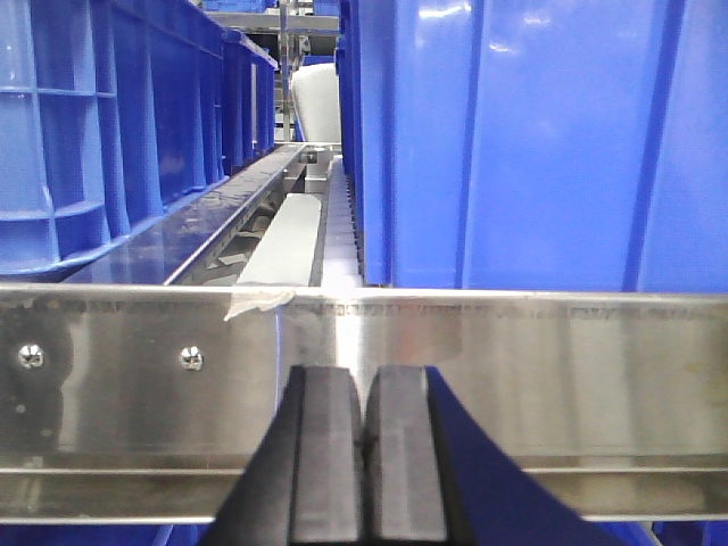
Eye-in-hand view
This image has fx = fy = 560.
Range to the spot at pixel x=97, y=171?
around 28.2 cm
In this picture, how far from the camera is the spot at pixel x=607, y=218?
around 22.7 cm
From the camera, how far is the spot at pixel x=685, y=503?
around 22.4 cm
Compared with the spot at pixel x=100, y=181, is the spot at pixel x=611, y=314 closer to the camera?
yes
Where along the depth axis is the spot at pixel x=476, y=327, counting from the camera?
around 23.2 cm
What distance is the spot at pixel x=390, y=67 from the camera at?
around 21.8 cm
